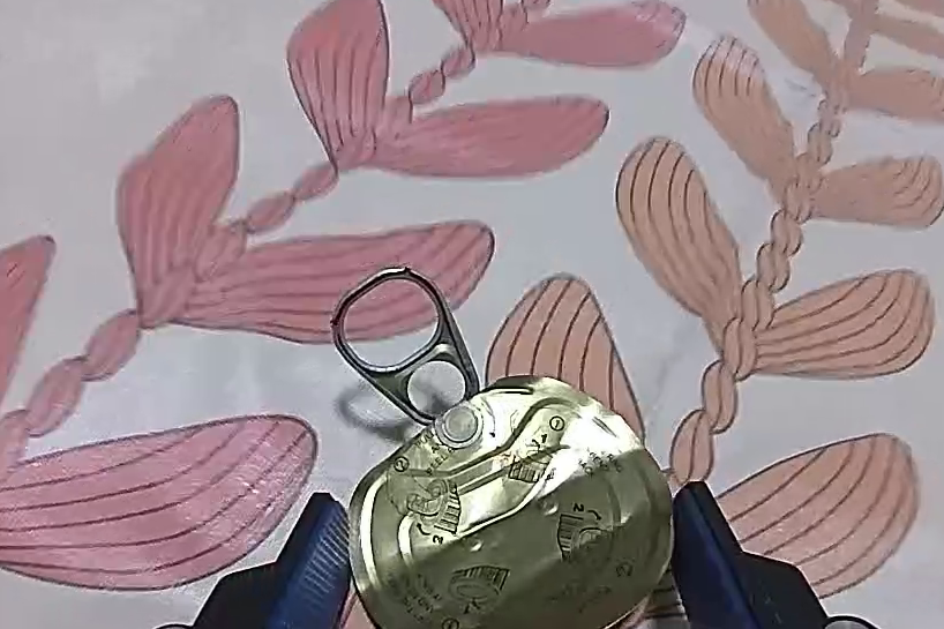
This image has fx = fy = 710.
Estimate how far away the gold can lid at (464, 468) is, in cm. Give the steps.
Real span ≈ 5.0 cm
Endpoints: (363, 477), (650, 454)
Apparent span = sqrt((650 - 363)^2 + (477 - 454)^2) = 288 px
Distance from the camera = focal length * real span / apparent span = 710 * 5.0 / 288 = 12.3 cm
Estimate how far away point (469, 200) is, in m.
0.18
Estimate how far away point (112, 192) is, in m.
0.16
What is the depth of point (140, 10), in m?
0.21
